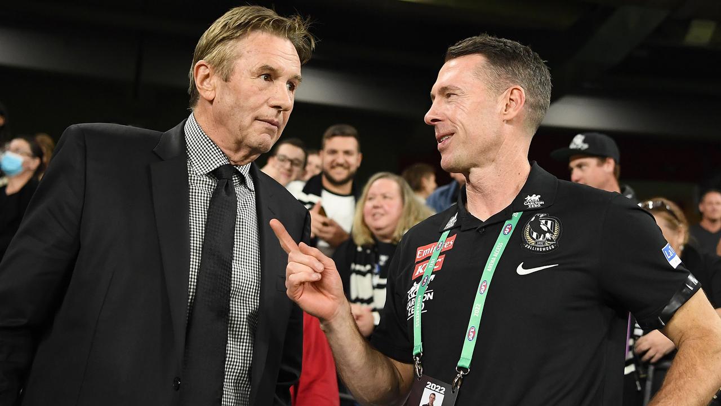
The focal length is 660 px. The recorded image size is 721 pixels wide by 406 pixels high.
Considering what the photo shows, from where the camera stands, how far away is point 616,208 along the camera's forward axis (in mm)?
1611

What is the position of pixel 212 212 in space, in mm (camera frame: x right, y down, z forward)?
(-357, 24, 1593)

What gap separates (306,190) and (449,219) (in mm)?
2714

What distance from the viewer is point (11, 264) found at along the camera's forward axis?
143cm

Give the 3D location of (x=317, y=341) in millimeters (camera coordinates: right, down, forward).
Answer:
(-168, 541, 2572)

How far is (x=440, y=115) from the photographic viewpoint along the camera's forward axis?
1855 millimetres

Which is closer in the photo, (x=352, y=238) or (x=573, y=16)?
(x=352, y=238)

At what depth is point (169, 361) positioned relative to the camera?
1432 millimetres

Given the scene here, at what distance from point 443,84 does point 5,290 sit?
1220 millimetres

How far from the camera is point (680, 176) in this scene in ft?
31.2

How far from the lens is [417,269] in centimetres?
182

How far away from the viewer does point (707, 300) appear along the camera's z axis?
1.53 m

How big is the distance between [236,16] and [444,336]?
98 centimetres

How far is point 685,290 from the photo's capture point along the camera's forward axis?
1.51m

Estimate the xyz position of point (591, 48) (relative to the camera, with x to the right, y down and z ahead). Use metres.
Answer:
(3.00, -2.01, 8.59)

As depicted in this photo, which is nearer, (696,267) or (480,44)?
(480,44)

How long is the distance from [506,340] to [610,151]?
9.57ft

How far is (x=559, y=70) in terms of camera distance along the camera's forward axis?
29.0 ft

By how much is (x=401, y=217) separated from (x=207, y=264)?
7.90ft

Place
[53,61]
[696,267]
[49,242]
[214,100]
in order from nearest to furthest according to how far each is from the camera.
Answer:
[49,242], [214,100], [696,267], [53,61]

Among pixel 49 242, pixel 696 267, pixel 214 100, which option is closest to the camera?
pixel 49 242

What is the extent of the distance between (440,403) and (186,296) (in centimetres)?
63
